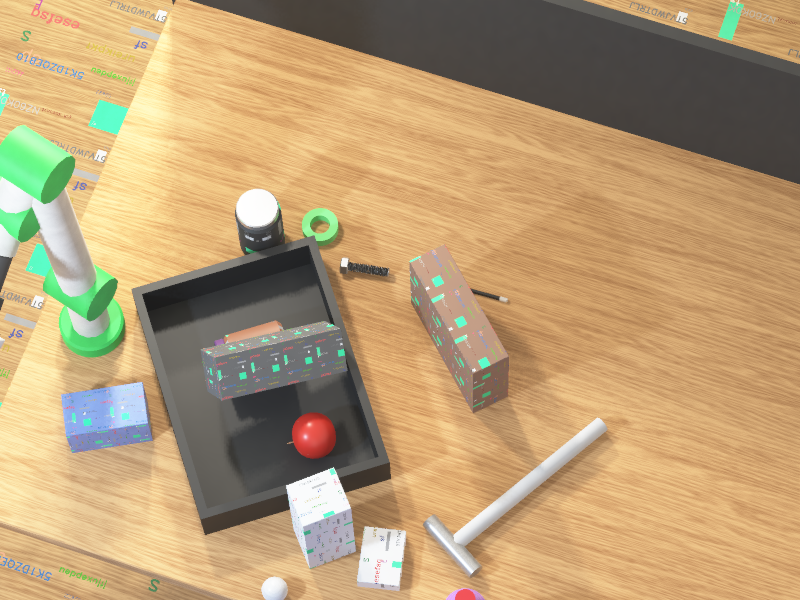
Of the spot at pixel <0, 369> and the bolt located at <362, 268>, the shallower in depth is the bolt located at <362, 268>.
The distance between the camera and the spot at pixel <274, 406> comes out to four hundred sixty-five centimetres.
The actual distance between the box located at <106, 417> and the spot at pixel <167, 364> is close to sixteen centimetres.
